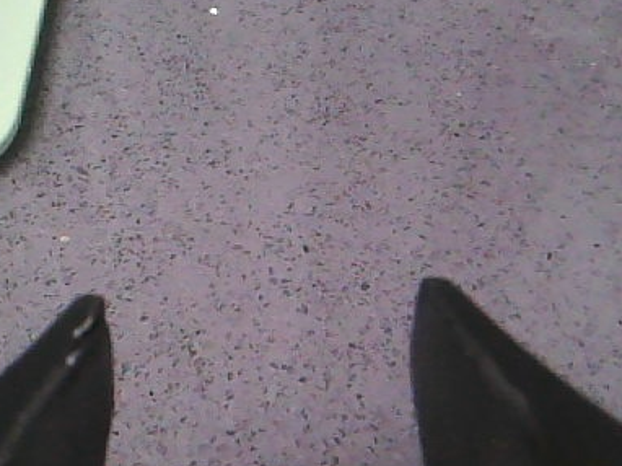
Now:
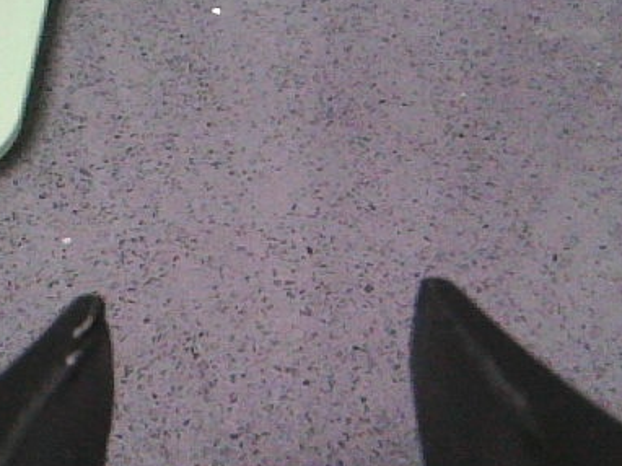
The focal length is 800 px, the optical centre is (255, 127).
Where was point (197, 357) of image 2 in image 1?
[194, 355]
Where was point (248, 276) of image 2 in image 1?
[244, 274]
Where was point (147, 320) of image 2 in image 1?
[144, 318]
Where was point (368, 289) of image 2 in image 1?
[364, 287]
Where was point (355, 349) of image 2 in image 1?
[351, 347]
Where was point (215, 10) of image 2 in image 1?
[213, 10]
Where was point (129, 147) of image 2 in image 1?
[126, 146]
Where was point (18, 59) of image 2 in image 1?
[16, 59]
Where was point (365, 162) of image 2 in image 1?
[361, 161]
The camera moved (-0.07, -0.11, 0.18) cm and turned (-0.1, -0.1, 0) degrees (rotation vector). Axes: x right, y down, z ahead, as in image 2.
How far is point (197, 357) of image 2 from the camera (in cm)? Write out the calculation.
Same point in image 1: (194, 355)
Lens distortion: small
Without the rotation = (194, 355) rotated by (0.1, 0.1, 0) degrees = (195, 353)
Disparity in y = 353 - 357 = -4 px, too small to triangulate
Depth by eye ≈ 28.2 cm
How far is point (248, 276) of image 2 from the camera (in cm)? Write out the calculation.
Same point in image 1: (244, 274)
Lens distortion: small
Without the rotation = (244, 274) rotated by (0.1, 0.1, 0) degrees = (245, 273)
Disparity in x = 245 - 248 = -3 px, too small to triangulate
Depth by eye ≈ 30.3 cm
